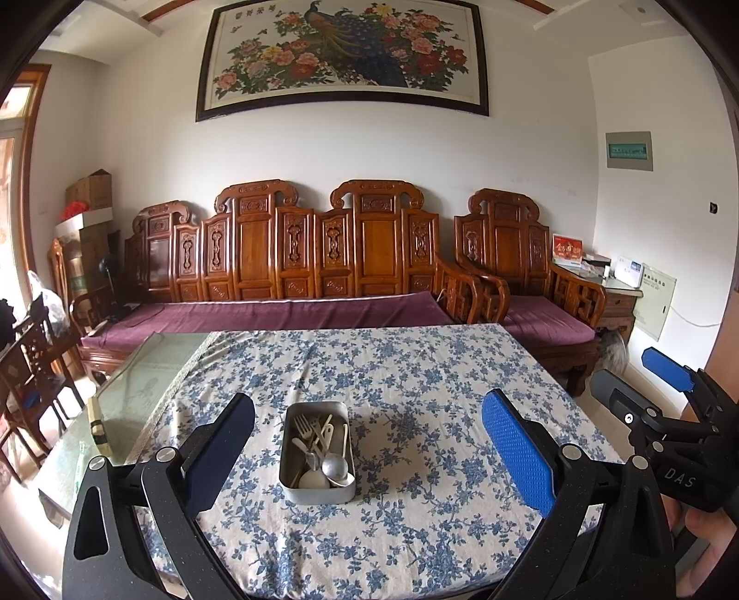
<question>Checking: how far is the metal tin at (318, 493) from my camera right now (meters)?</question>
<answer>approx. 0.364 meters</answer>
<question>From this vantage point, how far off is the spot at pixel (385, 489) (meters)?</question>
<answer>approx. 0.415 meters</answer>
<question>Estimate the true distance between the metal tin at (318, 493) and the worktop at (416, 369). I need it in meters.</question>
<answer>approx. 0.449 meters</answer>
